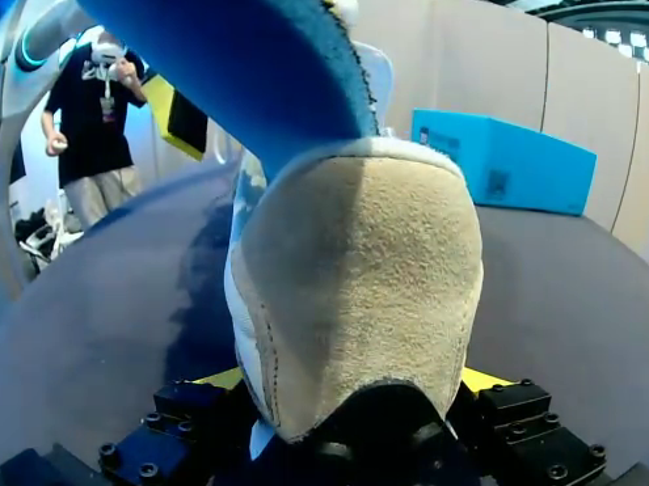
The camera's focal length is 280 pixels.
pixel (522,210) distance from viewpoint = 37.8 cm.
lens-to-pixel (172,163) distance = 190.0 cm.
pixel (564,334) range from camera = 14.1 cm.
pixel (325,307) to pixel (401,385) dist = 2.8 cm.
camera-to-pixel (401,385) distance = 6.1 cm.
